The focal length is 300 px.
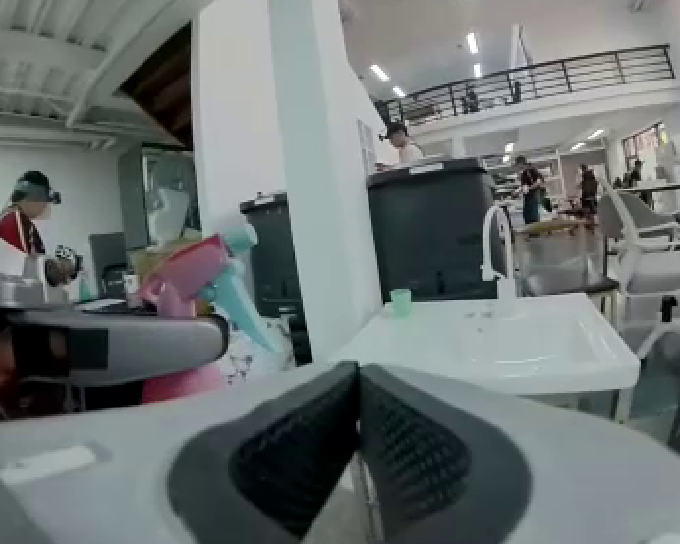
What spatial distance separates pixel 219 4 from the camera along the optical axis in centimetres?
144.2

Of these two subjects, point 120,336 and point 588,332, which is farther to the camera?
point 588,332

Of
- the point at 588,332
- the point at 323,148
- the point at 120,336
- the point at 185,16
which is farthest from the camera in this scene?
the point at 185,16

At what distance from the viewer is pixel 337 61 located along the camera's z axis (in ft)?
3.131

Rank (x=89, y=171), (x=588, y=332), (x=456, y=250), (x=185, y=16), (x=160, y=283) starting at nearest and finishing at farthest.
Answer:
1. (x=160, y=283)
2. (x=588, y=332)
3. (x=456, y=250)
4. (x=185, y=16)
5. (x=89, y=171)

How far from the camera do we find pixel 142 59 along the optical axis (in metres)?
1.740

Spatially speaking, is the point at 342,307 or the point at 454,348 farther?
the point at 342,307

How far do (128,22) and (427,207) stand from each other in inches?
95.14

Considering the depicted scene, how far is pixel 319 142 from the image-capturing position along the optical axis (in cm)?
92.3

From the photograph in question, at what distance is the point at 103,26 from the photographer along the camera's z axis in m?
1.454

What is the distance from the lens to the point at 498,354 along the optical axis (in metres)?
0.694

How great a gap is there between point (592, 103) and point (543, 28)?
176.5 centimetres

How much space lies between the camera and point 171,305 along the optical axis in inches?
6.42

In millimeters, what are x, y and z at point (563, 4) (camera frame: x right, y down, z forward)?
(4266, -4870, 3350)

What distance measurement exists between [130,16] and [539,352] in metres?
2.896

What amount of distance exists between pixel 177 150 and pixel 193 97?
0.849 m

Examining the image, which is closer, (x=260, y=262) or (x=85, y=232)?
(x=260, y=262)

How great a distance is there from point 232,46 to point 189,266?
7.020ft

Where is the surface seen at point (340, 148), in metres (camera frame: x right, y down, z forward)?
(0.002, -0.424, 0.961)

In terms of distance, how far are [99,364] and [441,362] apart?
72.4 cm

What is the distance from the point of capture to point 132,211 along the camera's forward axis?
2183mm

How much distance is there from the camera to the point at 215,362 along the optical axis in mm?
153

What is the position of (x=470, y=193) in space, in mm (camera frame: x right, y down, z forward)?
(519, -301, 1083)
